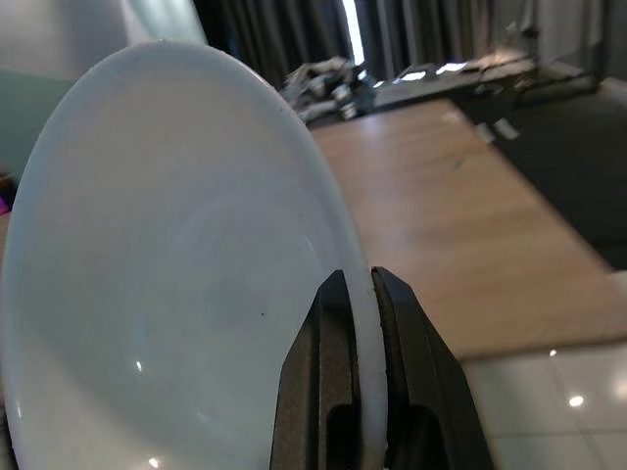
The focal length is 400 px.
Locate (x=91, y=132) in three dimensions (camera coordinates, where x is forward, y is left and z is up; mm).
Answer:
(129, 71, 31)

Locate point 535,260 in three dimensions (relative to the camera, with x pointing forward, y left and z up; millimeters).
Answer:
(285, -159, -22)

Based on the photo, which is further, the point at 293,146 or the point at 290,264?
the point at 290,264

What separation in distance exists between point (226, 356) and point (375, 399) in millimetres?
80

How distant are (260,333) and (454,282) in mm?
201

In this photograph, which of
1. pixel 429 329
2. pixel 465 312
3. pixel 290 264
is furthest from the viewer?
pixel 465 312

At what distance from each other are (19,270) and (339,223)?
0.130 m

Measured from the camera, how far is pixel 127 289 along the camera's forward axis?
15.2 centimetres

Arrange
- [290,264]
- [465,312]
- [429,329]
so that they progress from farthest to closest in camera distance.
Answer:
[465,312]
[290,264]
[429,329]

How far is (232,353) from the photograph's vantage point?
134 mm

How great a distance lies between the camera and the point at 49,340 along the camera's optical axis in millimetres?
145

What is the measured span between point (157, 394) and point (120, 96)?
0.333 ft

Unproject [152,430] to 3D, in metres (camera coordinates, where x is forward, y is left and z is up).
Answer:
(0.138, 0.055, -0.069)

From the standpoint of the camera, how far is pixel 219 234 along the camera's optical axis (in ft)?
0.437

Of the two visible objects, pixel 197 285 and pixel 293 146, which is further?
pixel 197 285

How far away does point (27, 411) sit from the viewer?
0.136 metres

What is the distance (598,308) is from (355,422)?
231 millimetres

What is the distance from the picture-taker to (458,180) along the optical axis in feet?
1.425

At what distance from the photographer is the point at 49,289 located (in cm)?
14.6

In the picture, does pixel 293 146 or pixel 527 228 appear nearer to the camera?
pixel 293 146

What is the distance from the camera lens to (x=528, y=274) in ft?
0.902

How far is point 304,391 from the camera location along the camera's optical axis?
0.066 metres
